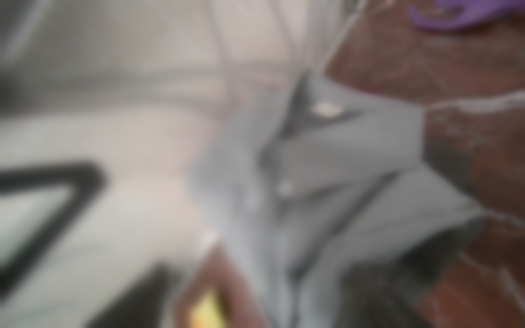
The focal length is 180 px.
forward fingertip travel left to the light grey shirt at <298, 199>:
0.065 m.
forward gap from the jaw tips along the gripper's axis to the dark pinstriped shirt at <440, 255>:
0.024 m.
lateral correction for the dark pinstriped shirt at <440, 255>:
0.129 m to the right.
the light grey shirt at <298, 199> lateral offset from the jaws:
0.038 m to the right.
